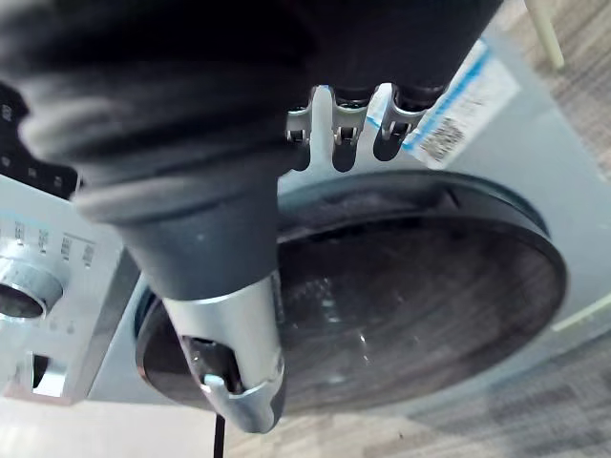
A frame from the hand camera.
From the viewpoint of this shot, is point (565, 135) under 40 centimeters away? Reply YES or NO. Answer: YES
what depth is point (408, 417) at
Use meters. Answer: About 0.652 meters
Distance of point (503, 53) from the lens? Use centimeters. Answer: About 15.0 centimeters
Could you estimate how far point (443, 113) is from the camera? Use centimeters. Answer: About 16.7 centimeters
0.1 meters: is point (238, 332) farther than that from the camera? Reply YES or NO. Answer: NO
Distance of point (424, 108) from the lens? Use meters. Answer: About 0.120 meters
